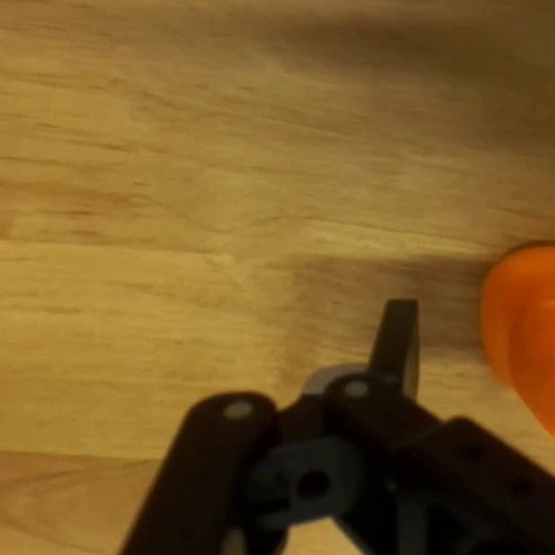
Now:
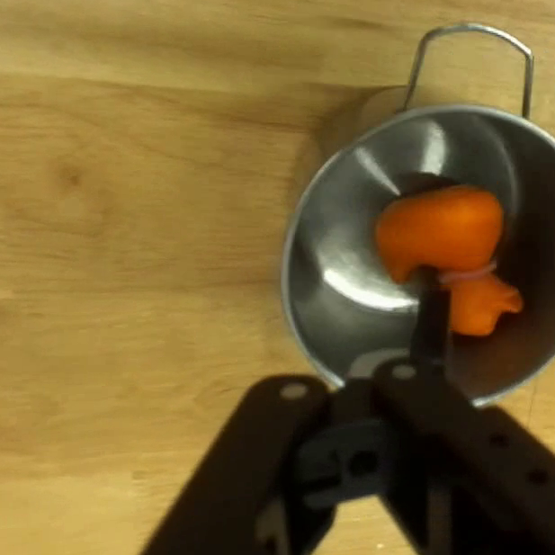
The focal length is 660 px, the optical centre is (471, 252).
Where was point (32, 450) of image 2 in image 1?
out of view
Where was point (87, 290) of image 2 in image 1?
out of view
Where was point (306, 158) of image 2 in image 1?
out of view
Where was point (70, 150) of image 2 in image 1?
out of view
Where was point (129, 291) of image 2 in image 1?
out of view
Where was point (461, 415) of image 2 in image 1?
on the gripper
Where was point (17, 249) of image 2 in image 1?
out of view
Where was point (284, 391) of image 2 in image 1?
on the gripper
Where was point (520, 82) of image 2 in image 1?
out of view
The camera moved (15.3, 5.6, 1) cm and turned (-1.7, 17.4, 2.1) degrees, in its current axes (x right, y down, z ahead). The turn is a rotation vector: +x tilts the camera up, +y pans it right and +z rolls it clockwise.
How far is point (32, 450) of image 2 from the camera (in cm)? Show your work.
Match in image 1: out of view, so can't triangulate
Depth ≈ 24.8 cm
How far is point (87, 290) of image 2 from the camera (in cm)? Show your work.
Match in image 1: out of view, so can't triangulate
Depth ≈ 23.1 cm
